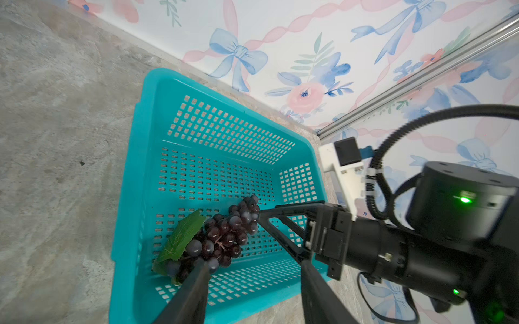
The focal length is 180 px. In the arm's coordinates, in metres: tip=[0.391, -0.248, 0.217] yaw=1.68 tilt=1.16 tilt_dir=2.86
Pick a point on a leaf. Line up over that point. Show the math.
Leaf: at (188, 226)
Where the gripper would land: (150, 277)
Offset right in the picture ≈ 0.021 m
Offset up in the picture ≈ 0.054 m
Picture right, in the arm's axes = (cos(yaw), sin(yaw)) = (cos(1.68), sin(1.68)) = (-0.109, 0.994)
Picture up, in the arm's axes = (-sin(yaw), cos(yaw)) = (-0.994, -0.109)
Move = offset right × picture right + offset up × picture up = 0.021 × (-0.109, 0.994) + 0.054 × (-0.994, -0.109) = (-0.056, 0.015) m
New position = tip + move = (0.391, -0.248) + (-0.056, 0.015) = (0.335, -0.233) m
Distance to move = √((-0.056)² + 0.015²) = 0.058 m
Lined up already (within 0.02 m)? 0.058 ≥ 0.02, so no
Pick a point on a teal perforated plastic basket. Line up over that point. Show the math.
Teal perforated plastic basket: at (209, 153)
Where the gripper would land: (150, 277)
Offset right in the picture ≈ 0.049 m
Offset up in the picture ≈ 0.191 m
Picture right, in the arm's axes = (cos(yaw), sin(yaw)) = (cos(1.68), sin(1.68)) = (-0.109, 0.994)
Picture up, in the arm's axes = (-sin(yaw), cos(yaw)) = (-0.994, -0.109)
Move = offset right × picture right + offset up × picture up = 0.049 × (-0.109, 0.994) + 0.191 × (-0.994, -0.109) = (-0.195, 0.028) m
New position = tip + move = (0.391, -0.248) + (-0.195, 0.028) = (0.196, -0.220) m
Distance to move = √((-0.195)² + 0.028²) = 0.197 m
Lined up already (within 0.02 m)? 0.197 ≥ 0.02, so no
